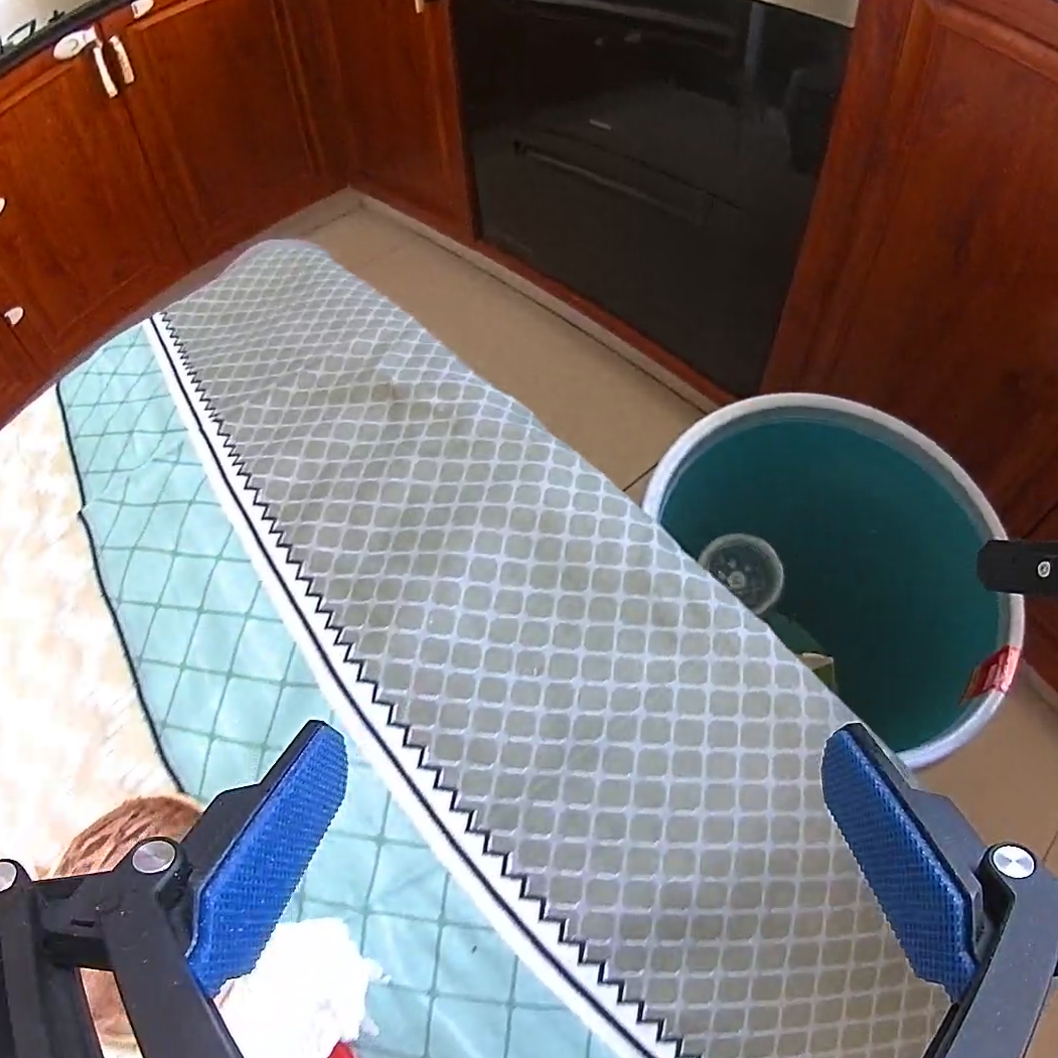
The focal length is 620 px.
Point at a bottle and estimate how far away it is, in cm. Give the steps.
Pixel: (740, 570)
Edge pixels: (716, 538), (780, 596)
Span in pixels = sqrt((780 - 716)**2 + (596 - 538)**2) = 86 px
Actual span ~ 6.0 cm
Distance from the camera = focal length * actual span / span in pixels = 620 * 6.0 / 86 = 43.3 cm
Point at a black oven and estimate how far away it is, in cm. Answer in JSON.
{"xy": [639, 112], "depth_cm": 56.4}
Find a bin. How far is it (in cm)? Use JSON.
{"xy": [810, 406], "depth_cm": 35.9}
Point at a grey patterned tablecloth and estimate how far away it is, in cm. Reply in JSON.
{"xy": [498, 565], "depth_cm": 24.2}
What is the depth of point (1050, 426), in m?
0.449
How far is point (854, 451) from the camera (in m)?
0.375
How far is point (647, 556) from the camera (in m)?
0.243
